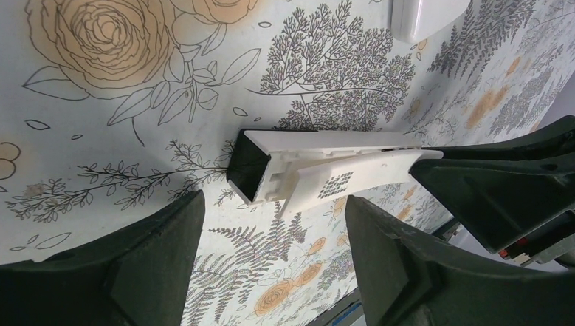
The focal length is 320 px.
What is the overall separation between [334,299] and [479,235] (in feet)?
0.70

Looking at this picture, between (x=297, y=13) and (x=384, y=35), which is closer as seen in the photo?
(x=297, y=13)

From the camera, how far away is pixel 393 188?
1.020 ft

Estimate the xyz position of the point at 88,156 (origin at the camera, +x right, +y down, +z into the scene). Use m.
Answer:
(-0.069, -0.002, 0.108)

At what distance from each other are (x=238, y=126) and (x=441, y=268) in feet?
0.33

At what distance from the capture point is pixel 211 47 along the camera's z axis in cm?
11.5

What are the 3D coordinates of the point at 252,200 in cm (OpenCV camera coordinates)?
(-1.6, 1.7, 14.3)

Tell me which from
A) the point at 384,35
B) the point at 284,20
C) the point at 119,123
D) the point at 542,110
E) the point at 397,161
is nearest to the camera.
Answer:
the point at 119,123

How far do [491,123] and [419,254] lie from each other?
1.333 feet

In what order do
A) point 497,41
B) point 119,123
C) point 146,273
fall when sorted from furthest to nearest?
point 497,41
point 119,123
point 146,273

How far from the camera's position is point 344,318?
0.45 meters

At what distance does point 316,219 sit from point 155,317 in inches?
6.40

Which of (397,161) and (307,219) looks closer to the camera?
(397,161)

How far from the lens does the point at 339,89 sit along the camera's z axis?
0.573 ft

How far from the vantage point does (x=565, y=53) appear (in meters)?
0.45

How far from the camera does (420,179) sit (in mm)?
229

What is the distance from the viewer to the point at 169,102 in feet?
0.38

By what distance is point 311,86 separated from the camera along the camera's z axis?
0.522 ft

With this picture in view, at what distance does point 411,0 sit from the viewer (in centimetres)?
15.3

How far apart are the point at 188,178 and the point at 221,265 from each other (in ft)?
0.25

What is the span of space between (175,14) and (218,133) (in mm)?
51

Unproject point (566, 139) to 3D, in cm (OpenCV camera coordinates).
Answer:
(19.2, -1.6, 22.0)

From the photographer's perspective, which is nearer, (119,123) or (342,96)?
(119,123)
